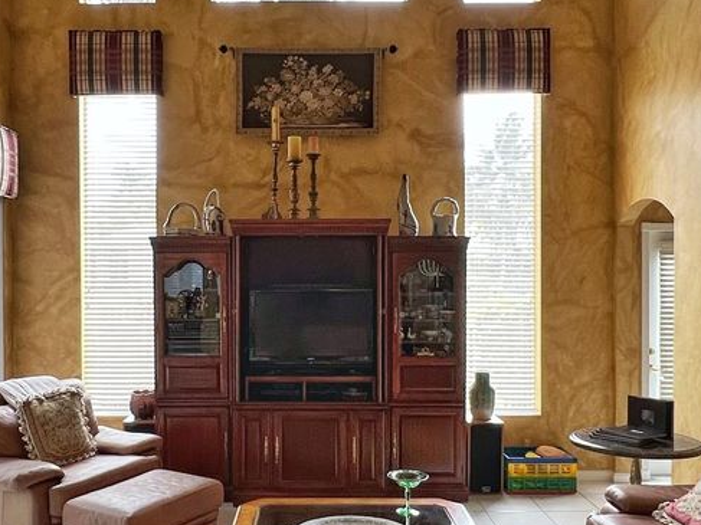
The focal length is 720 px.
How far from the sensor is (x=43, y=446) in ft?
13.7

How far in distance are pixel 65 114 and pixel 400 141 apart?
2.70 m

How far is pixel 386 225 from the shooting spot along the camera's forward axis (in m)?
5.07

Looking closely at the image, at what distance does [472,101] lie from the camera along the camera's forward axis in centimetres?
588

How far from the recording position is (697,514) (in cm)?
330

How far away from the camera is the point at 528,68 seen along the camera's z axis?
5783 millimetres

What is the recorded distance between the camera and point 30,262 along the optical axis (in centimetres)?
566

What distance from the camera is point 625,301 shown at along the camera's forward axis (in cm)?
582

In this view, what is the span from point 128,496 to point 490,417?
278 centimetres

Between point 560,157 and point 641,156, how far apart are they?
25.5 inches

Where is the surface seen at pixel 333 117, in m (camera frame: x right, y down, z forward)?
(-0.15, -1.15, 5.75)

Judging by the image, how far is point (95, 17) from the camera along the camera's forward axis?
573 centimetres

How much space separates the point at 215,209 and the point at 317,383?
1.45 m

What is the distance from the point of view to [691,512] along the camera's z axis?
10.9 feet

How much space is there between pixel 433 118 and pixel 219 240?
2019mm

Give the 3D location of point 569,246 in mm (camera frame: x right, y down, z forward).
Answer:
(1727, -122, 5869)

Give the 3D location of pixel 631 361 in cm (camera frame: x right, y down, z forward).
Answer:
(219, 78, 581)

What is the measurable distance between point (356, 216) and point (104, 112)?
2205mm
